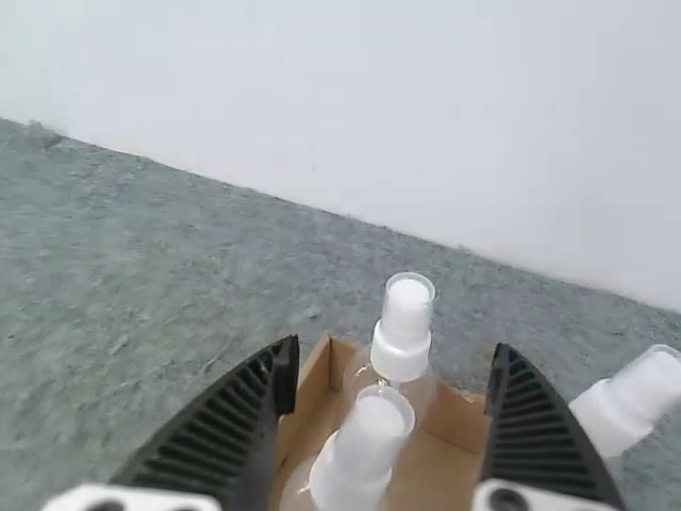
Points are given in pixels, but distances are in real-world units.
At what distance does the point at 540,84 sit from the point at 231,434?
298mm

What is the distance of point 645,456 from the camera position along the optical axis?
11.57 inches

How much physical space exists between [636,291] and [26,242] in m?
0.477

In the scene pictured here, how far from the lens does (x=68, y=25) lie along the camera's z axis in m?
0.383

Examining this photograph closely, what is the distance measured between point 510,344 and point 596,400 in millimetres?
174

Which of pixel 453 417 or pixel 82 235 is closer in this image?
pixel 453 417

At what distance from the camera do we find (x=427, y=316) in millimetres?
173

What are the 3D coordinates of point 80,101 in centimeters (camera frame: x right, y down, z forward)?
(-24.3, -13.9, 43.3)

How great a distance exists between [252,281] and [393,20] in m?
0.203

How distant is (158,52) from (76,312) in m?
0.206

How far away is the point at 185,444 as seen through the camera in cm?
8.1

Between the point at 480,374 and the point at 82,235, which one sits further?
the point at 82,235

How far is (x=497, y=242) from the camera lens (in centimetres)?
39.7

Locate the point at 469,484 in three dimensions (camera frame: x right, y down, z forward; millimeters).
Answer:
(66, 126, 266)

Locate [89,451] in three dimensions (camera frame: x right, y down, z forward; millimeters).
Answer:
(-140, 105, 258)

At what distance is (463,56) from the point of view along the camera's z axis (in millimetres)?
310

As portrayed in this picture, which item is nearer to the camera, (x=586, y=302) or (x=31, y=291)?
(x=31, y=291)

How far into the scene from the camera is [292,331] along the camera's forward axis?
32.9cm

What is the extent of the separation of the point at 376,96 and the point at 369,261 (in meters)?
0.127

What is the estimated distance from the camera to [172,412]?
0.917 feet

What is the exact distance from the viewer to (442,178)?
37.3cm

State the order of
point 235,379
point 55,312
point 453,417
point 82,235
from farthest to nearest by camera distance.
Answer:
point 82,235 > point 55,312 > point 453,417 > point 235,379

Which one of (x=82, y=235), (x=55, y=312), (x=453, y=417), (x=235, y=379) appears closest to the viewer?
(x=235, y=379)
